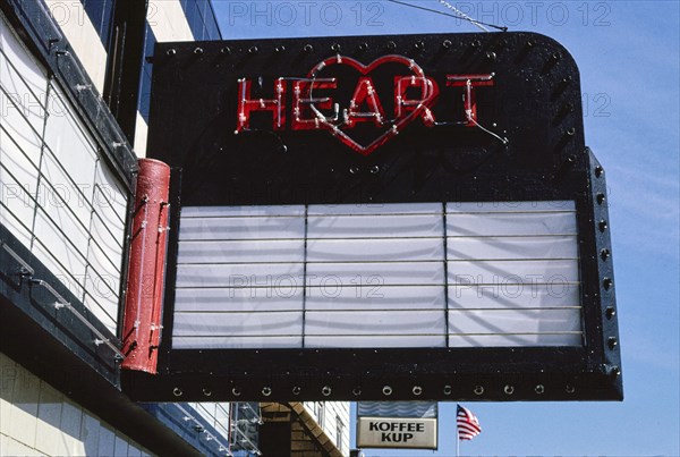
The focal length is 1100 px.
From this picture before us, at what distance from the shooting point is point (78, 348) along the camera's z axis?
11.1 meters

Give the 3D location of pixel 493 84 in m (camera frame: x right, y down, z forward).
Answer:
(1.79, -1.68, 12.86)

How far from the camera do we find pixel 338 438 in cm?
4100

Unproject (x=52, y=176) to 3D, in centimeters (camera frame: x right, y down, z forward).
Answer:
(-283, -51, 1087)

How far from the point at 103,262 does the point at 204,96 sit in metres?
2.40

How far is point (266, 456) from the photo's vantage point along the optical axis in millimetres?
31719

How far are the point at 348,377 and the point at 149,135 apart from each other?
388 cm

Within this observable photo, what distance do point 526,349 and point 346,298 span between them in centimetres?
203

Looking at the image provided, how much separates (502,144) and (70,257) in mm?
4976

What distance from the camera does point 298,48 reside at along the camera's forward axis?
13234 mm

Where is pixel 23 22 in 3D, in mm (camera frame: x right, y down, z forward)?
(-2861, -1863, 9953)

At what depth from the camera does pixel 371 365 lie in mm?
11711

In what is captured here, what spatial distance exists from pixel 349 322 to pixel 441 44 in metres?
3.53

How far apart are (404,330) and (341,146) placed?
235 centimetres

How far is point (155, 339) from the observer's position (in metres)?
12.3

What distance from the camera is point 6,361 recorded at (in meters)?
10.8

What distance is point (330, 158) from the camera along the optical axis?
12.8m

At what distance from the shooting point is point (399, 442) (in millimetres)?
28625
